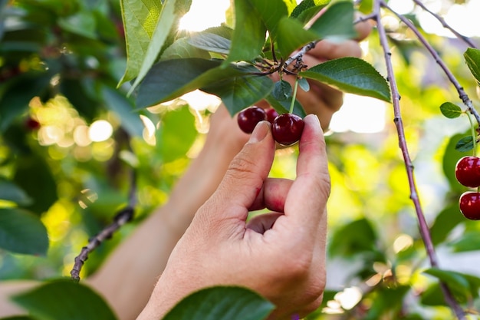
Quick check: the single cherry at x=287, y=129 wider than 1 cm?
yes
Estimate the real-world distance between the green leaf at x=351, y=77 and the single cherry at x=287, y=129. A rough figure will do.
My estimate is 6 cm.
Find the depth of the green leaf at x=351, y=77. A rough figure will do.
Roughly 47 cm.
